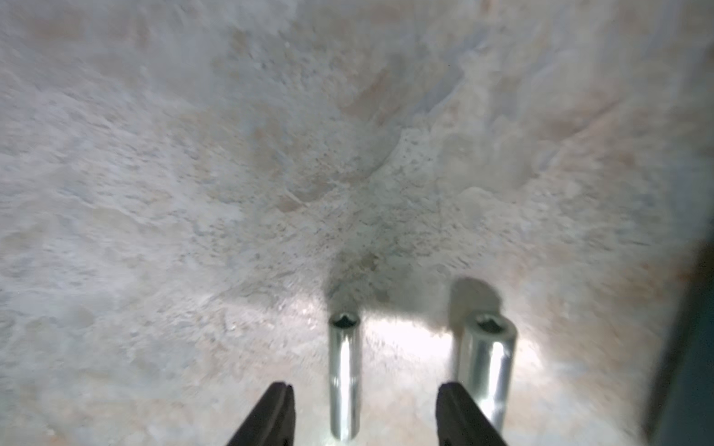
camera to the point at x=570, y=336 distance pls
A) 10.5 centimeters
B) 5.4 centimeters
A
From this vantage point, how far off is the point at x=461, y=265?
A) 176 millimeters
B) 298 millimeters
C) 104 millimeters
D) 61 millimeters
C
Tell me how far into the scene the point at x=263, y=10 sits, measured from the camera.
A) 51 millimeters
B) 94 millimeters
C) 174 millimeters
B
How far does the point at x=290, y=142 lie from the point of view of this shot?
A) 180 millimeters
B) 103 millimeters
B
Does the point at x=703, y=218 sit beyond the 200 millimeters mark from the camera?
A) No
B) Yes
A
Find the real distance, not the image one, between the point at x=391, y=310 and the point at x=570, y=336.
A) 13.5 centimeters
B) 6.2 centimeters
B
